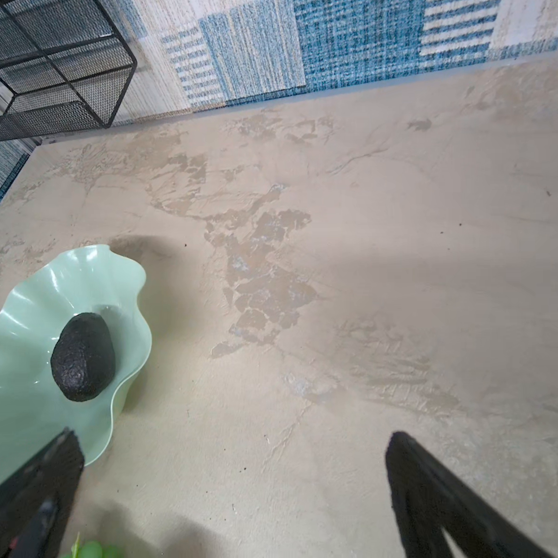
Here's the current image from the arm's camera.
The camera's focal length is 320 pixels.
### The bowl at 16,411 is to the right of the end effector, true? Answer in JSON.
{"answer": false}

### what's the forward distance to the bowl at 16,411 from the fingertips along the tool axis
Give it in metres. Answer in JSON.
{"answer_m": 0.177}

